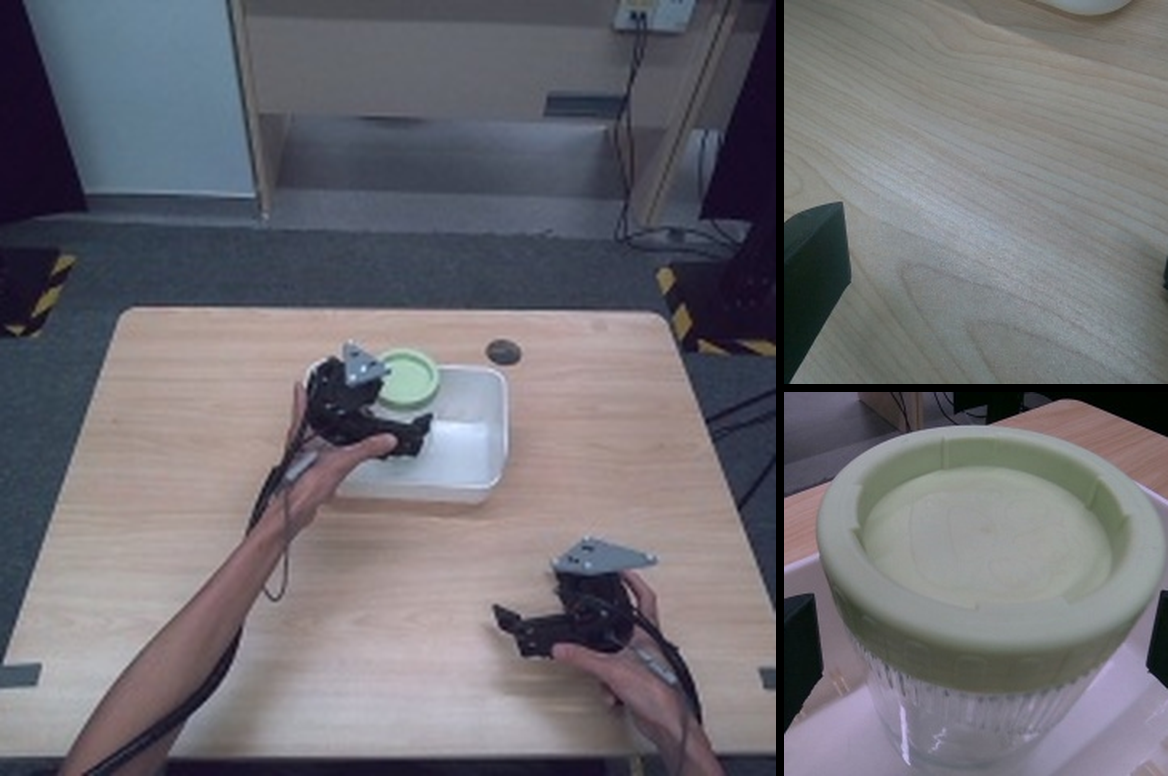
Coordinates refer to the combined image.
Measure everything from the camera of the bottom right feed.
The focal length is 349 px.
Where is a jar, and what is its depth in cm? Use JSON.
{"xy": [984, 632], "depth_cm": 5.8}
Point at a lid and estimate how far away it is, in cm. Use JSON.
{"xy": [989, 543], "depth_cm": 8.8}
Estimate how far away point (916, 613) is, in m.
0.060
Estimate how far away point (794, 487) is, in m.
1.342
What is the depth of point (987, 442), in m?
0.104
